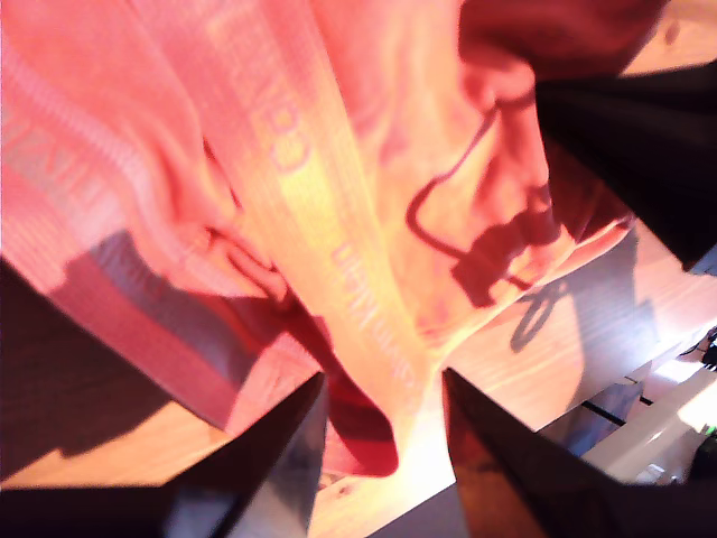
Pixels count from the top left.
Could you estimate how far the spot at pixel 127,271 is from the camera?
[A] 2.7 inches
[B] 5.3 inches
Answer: B
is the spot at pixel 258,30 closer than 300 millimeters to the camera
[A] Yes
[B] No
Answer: A
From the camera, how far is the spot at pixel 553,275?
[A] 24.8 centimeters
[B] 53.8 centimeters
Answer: A
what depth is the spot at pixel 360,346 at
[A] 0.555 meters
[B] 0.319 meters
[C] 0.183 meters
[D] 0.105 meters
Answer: C
